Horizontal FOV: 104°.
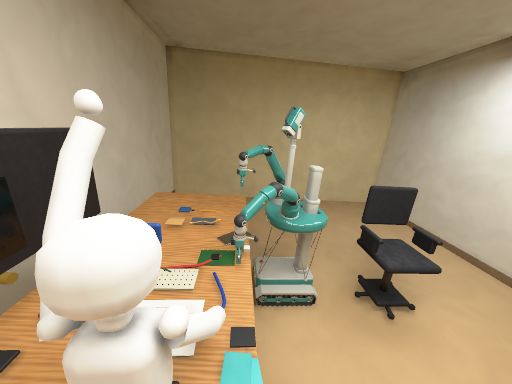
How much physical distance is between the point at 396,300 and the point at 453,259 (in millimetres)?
1627

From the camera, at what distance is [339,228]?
3276mm

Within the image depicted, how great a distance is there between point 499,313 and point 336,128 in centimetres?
335.2

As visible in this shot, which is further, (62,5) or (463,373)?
(62,5)

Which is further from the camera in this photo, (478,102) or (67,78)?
(478,102)

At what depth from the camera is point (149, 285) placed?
0.35 metres

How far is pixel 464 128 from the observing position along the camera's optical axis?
108.86 inches

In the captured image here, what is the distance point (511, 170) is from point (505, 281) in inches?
49.62

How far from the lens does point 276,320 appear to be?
1623 millimetres

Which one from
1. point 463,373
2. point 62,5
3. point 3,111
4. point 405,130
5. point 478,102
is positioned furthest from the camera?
point 405,130

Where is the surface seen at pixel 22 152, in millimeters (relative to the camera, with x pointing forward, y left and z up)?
(667, 782, 132)

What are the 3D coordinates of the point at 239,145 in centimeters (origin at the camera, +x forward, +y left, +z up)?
(404.3, 33.5, 94.3)

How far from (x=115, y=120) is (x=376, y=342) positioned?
316.1 centimetres

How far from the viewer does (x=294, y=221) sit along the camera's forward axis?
1502 millimetres

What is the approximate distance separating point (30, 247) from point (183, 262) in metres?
0.58

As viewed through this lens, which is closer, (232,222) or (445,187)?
(232,222)

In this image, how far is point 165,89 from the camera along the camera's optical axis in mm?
3520

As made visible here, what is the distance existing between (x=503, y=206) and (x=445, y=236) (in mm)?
799

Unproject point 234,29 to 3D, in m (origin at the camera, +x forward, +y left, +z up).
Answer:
(2.671, 0.288, 2.178)

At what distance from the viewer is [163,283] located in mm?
911

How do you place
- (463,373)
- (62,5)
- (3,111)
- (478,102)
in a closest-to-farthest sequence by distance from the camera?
(3,111) < (463,373) < (62,5) < (478,102)

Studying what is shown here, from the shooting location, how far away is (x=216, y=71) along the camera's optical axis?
3603 millimetres

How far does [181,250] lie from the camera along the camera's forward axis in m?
1.17
